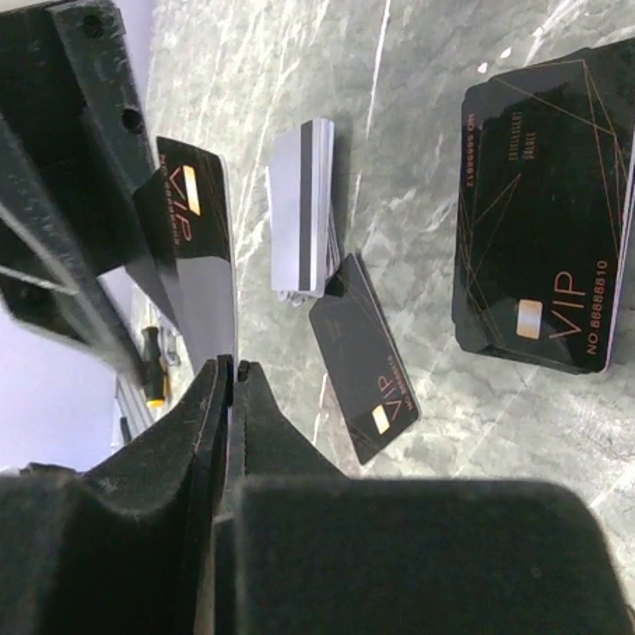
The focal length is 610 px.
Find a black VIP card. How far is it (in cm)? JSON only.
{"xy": [360, 355], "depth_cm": 28.0}
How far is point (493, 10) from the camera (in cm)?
20.7
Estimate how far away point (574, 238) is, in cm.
16.5
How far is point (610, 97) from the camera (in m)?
0.15
